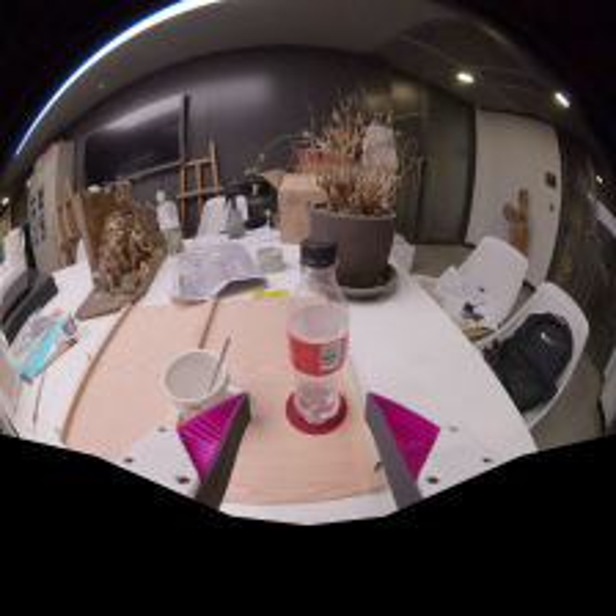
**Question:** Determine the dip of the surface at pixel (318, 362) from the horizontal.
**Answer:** Around 89 deg.

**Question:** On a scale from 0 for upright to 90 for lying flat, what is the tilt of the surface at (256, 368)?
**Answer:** Around 89 deg.

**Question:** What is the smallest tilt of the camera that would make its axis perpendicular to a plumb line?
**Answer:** Around 35 deg.

